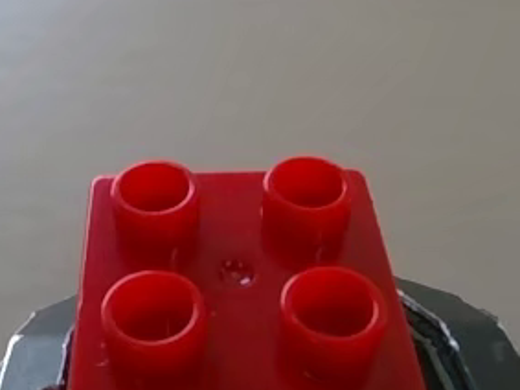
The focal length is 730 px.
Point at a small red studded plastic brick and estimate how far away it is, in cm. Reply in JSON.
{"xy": [245, 385], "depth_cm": 6.5}
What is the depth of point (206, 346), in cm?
6.8
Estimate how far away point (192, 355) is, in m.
0.065
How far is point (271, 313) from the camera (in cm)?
7.1
